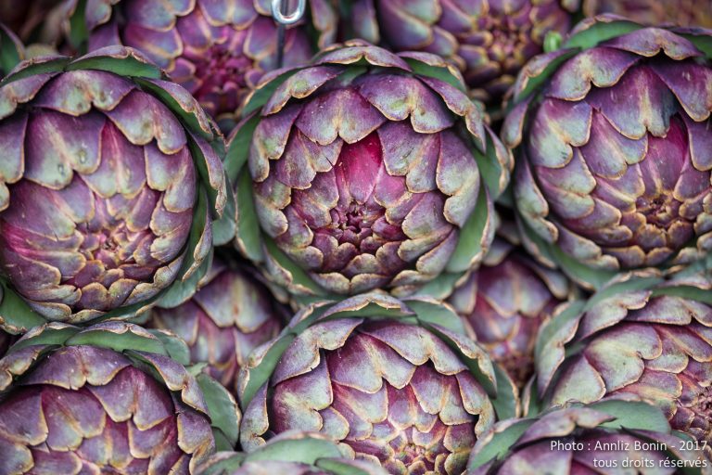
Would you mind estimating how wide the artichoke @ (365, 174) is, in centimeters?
about 10.5 centimeters
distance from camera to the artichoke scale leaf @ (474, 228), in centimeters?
about 45.6 centimeters
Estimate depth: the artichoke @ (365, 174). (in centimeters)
about 42.6 centimeters
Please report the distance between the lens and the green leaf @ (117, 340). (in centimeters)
about 41.3 centimeters
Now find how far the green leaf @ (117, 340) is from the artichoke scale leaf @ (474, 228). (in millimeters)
about 145 millimeters
